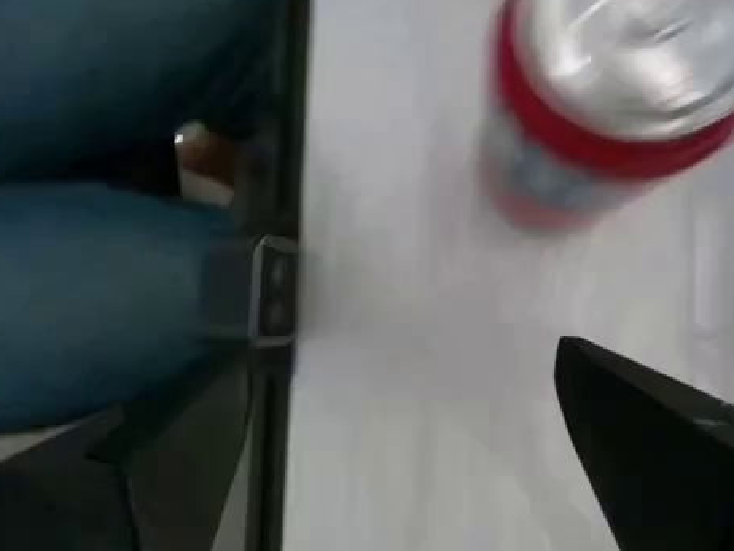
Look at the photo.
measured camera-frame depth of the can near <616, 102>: 11.3 cm
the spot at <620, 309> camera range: 22.3 cm
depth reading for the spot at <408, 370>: 24.0 cm
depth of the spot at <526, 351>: 23.0 cm
